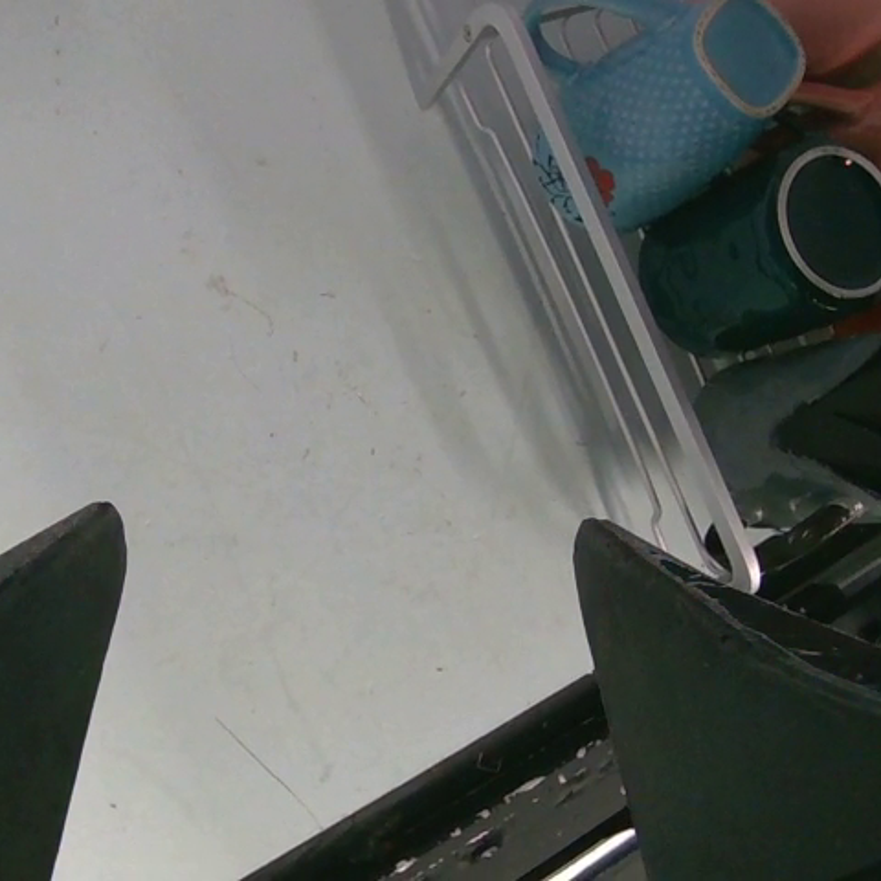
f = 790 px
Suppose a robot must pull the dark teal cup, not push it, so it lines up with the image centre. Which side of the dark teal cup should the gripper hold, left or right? left
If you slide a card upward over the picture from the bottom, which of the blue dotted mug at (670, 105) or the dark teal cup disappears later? the blue dotted mug
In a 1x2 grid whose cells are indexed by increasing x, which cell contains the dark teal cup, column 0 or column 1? column 1
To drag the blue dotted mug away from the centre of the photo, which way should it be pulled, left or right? right
